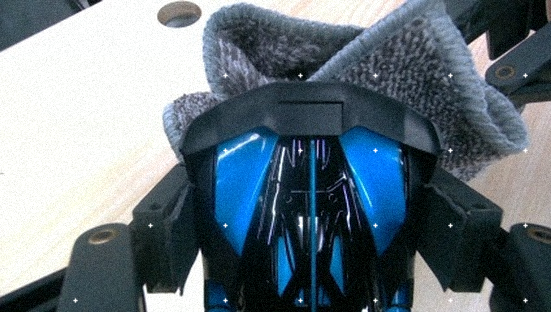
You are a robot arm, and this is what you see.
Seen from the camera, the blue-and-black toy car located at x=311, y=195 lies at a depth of 3.0 in.
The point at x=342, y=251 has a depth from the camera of 3.0 in.
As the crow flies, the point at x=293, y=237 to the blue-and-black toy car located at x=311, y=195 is 0.5 in.
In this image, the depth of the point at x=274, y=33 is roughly 3.6 in.
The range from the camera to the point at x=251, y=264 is 3.0 in.
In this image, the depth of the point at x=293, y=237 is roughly 3.0 in.
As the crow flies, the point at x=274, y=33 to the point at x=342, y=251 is 2.7 in.
